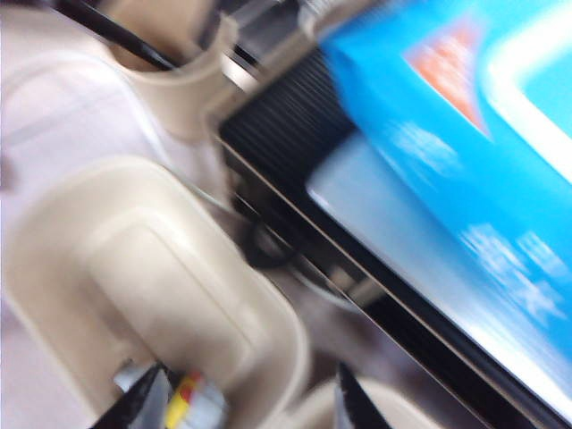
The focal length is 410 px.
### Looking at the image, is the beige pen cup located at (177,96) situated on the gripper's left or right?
left

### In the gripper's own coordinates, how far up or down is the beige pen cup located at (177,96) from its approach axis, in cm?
up by 1.3

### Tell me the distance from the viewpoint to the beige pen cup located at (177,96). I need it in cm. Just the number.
24.7

